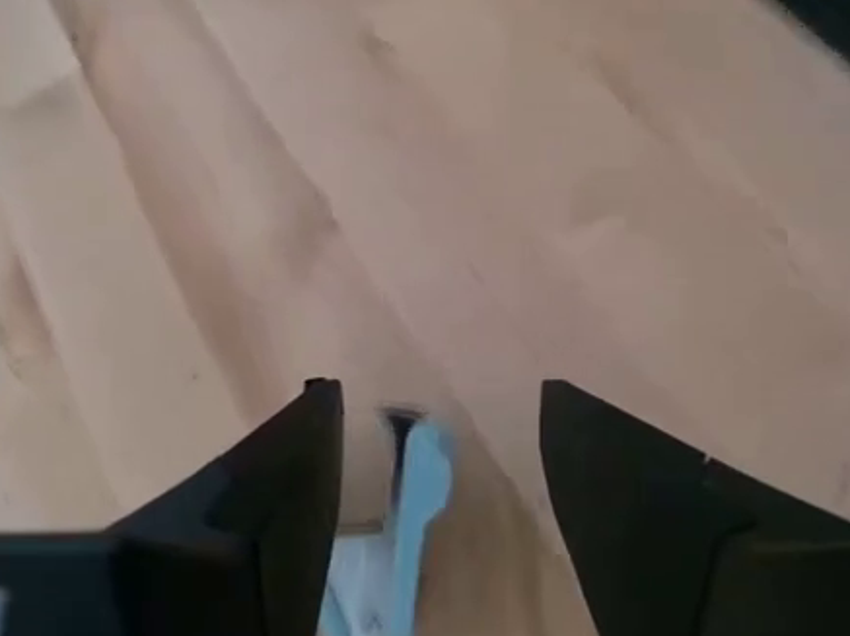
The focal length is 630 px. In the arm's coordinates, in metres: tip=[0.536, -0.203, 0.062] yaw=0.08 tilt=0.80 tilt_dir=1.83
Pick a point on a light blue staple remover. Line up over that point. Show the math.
Light blue staple remover: pixel (419, 502)
Where the gripper would land: (469, 470)
Offset right in the image ≈ -0.012 m
Offset up in the image ≈ -0.009 m
Image right, in the arm's axes = (cos(yaw), sin(yaw)) = (cos(0.08), sin(0.08)) = (0.997, 0.080)
Image up, in the arm's axes = (-sin(yaw), cos(yaw)) = (-0.080, 0.997)
Move = offset right × image right + offset up × image up = -0.012 × (0.997, 0.080) + (-0.009) × (-0.080, 0.997) = (-0.011, -0.010) m
Goal = tip + move = (0.536, -0.203) + (-0.011, -0.010) = (0.525, -0.213) m
Length of the move = √((-0.011)² + (-0.010)²) = 0.015 m
Lined up before the move (within 0.02 m)? 0.015 < 0.02, so yes
